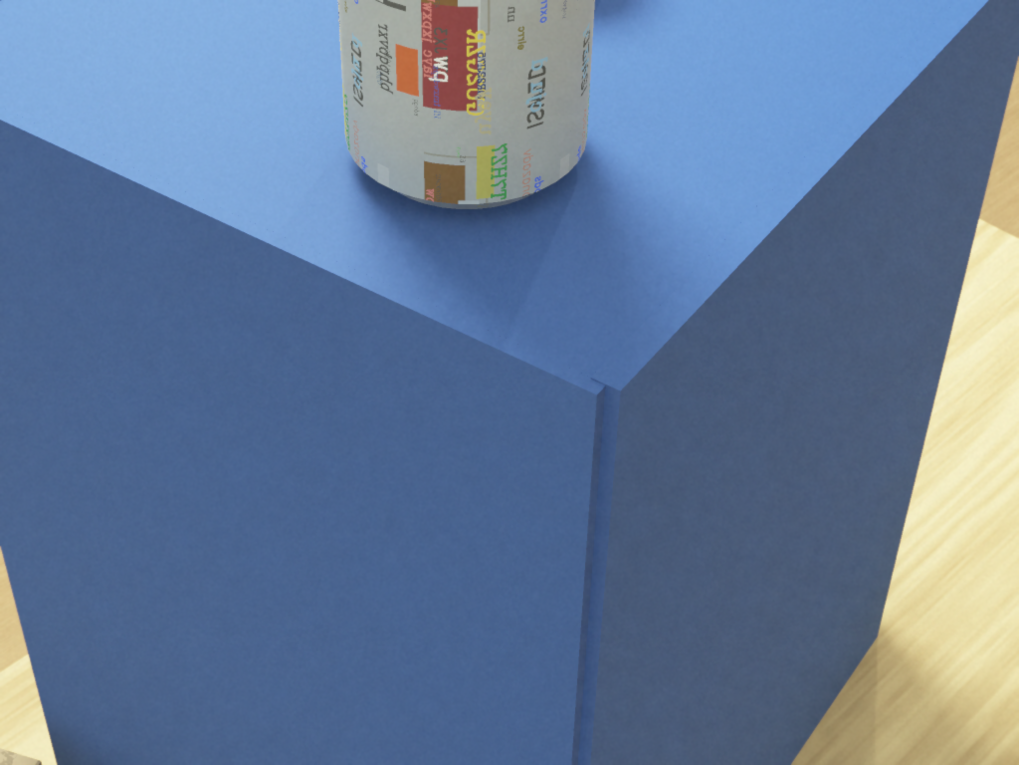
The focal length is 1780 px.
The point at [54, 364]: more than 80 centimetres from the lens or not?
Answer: Nope.
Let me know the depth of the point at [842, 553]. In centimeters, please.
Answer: 63.1 centimetres.
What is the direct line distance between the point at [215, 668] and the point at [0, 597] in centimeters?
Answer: 150.4 centimetres.
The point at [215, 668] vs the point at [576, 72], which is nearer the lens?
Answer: The point at [576, 72].
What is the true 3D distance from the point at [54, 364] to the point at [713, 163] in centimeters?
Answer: 19.9 centimetres.
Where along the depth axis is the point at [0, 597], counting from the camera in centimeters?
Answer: 198.0 centimetres.
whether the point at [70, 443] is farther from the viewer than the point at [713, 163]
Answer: Yep.
